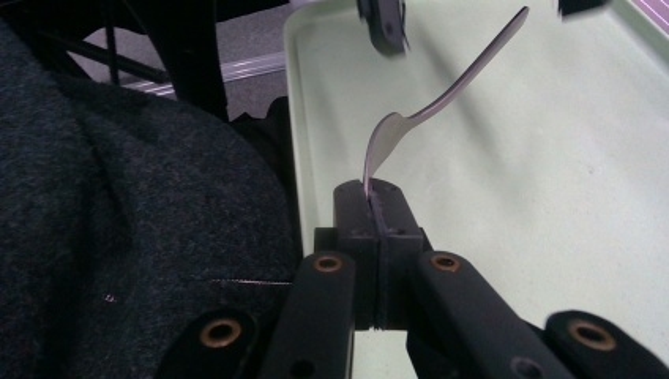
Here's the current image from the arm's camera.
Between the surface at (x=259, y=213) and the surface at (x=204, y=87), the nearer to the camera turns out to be the surface at (x=259, y=213).
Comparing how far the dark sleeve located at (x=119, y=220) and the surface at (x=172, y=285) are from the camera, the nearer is the surface at (x=172, y=285).
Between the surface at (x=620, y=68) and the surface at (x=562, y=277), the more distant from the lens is the surface at (x=620, y=68).
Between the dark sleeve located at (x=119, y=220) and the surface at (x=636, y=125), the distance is 33.0 cm.
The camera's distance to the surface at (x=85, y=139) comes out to 20.0 cm.
